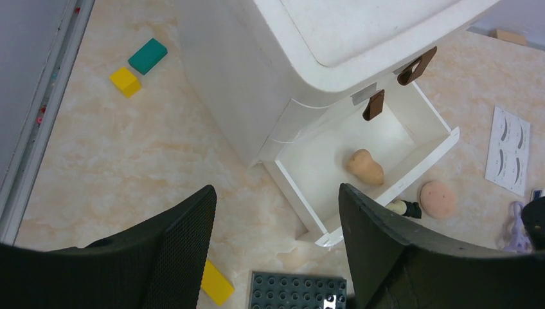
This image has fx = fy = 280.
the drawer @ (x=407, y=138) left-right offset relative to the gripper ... 212 millimeters right
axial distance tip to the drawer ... 230 millimeters
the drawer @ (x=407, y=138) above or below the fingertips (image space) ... above
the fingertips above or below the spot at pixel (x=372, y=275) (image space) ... above
